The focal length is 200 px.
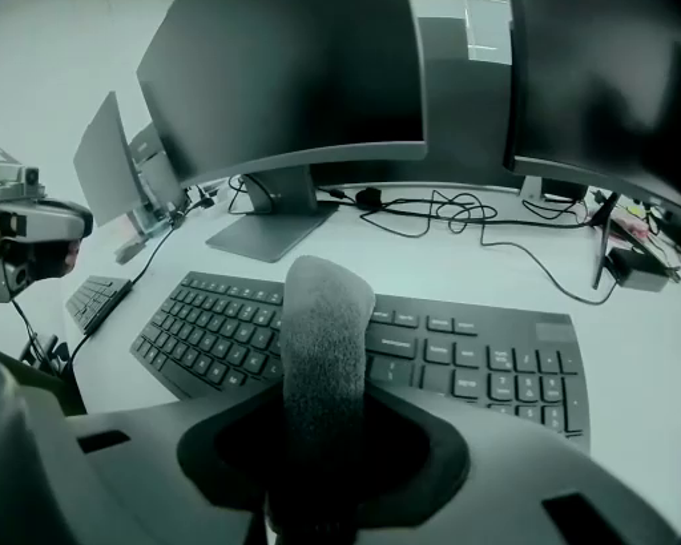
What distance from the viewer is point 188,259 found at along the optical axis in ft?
1.071

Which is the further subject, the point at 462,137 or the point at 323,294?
the point at 462,137

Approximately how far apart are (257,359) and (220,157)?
0.323 meters

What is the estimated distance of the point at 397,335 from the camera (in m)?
0.133

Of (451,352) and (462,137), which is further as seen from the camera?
(462,137)

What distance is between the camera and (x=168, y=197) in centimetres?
63.6

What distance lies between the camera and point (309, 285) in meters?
0.113

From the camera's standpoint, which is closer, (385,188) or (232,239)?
(232,239)

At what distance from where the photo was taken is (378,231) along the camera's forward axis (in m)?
0.289

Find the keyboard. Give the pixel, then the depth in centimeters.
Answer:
(483, 366), 10.6 centimeters

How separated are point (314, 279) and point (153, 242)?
67.4cm

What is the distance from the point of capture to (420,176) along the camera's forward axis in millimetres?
403

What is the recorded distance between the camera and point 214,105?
21.1 cm

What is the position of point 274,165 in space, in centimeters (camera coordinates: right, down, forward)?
(-8.5, -14.2, 24.1)

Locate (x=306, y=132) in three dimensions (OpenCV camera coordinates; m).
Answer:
(-0.035, -0.154, 0.194)

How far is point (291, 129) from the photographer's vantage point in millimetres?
198

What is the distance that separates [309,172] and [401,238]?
0.179 metres

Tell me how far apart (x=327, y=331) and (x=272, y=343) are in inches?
2.80

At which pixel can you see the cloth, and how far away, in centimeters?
(326, 339), 9.3 centimeters
